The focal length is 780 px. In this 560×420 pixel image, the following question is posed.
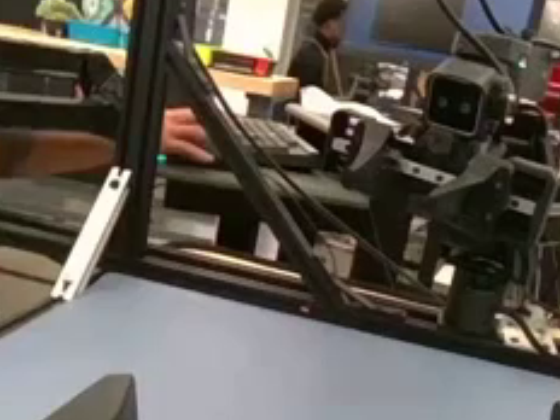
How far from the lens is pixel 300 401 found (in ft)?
2.052

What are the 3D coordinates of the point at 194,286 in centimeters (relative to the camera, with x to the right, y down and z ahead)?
(-9.6, 8.8, 88.4)

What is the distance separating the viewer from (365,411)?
63.1cm

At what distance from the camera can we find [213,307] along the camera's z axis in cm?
84.4

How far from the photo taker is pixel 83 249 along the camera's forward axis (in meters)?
0.791

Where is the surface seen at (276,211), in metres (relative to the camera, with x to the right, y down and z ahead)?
(-0.003, 0.004, 0.823)

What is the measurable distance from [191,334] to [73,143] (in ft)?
1.071

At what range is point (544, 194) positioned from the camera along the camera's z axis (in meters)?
0.692

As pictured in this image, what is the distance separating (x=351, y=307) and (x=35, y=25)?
10.020 feet

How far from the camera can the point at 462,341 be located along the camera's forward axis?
31.60 inches

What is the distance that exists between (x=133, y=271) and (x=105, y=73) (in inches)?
9.40

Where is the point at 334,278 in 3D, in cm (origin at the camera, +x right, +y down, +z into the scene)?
(5.9, 7.6, 83.9)

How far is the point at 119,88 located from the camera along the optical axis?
929mm

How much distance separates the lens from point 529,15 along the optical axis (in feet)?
3.828

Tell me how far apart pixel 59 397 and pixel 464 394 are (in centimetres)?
36.9

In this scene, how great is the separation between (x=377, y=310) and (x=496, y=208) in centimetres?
19.2

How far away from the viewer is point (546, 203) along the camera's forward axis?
66.7cm

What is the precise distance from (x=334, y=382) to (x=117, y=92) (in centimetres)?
43.9
